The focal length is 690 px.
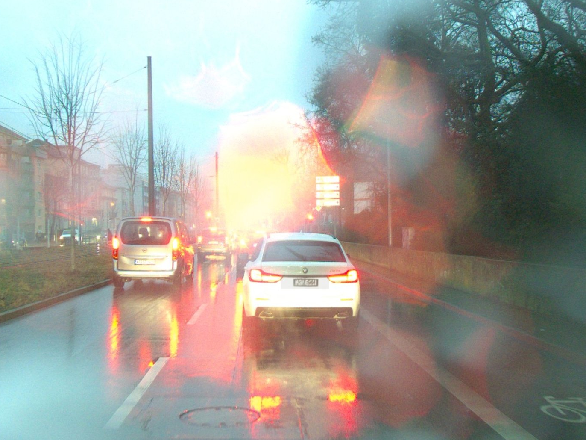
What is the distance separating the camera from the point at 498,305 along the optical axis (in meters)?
13.9

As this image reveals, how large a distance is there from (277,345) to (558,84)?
946 cm

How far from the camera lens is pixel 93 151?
21.3m

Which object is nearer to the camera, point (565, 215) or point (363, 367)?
point (363, 367)

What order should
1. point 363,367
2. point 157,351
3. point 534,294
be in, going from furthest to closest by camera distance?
1. point 157,351
2. point 534,294
3. point 363,367

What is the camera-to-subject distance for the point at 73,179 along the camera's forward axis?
69.1 feet

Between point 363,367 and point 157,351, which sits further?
point 157,351

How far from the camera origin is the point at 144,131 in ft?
102

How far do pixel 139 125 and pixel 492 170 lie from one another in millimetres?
18755

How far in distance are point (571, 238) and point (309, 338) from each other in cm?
738

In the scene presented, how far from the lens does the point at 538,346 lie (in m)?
9.69

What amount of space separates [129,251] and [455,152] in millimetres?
12183

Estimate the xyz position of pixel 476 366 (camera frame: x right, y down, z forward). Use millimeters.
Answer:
(5105, 3883, 19292)

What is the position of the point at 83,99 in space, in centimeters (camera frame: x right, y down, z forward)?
(-648, -355, 2126)

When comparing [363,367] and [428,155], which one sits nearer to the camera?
[363,367]

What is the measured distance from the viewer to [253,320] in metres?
9.94

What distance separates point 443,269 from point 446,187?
5613 mm

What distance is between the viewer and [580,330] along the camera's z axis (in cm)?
1032

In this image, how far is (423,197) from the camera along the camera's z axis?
2479cm

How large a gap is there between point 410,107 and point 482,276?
12697mm

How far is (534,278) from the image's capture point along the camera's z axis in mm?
12311

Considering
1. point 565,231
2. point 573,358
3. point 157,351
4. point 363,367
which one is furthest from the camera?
point 157,351

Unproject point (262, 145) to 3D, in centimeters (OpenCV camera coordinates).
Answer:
(-238, -545, 5290)
